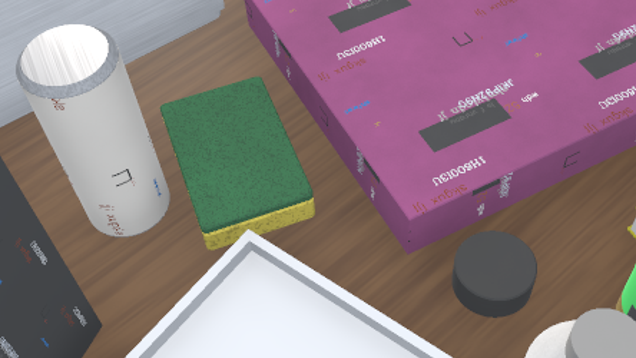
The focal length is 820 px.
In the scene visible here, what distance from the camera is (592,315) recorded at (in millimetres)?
331

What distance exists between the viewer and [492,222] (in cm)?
50.6

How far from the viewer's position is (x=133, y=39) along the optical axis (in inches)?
23.47

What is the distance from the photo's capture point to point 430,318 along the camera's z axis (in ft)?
1.535

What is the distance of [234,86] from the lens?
1.824ft

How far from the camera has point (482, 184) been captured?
0.477 metres

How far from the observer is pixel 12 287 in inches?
15.24

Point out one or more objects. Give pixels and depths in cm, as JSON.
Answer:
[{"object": "can", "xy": [95, 126], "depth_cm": 43.4}, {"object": "box", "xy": [484, 57], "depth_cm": 54.0}]

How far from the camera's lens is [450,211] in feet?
1.577
